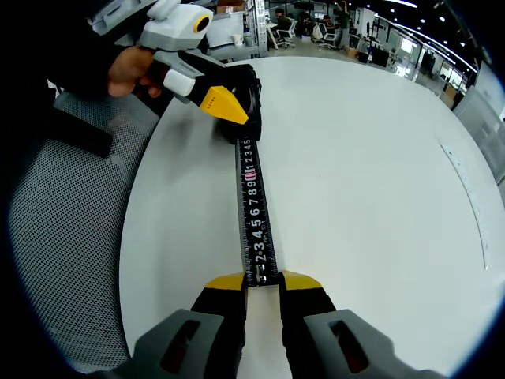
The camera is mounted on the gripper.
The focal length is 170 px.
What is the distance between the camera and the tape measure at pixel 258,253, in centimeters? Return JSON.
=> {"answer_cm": 12.5}
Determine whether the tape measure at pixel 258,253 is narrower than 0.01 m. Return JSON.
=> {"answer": false}
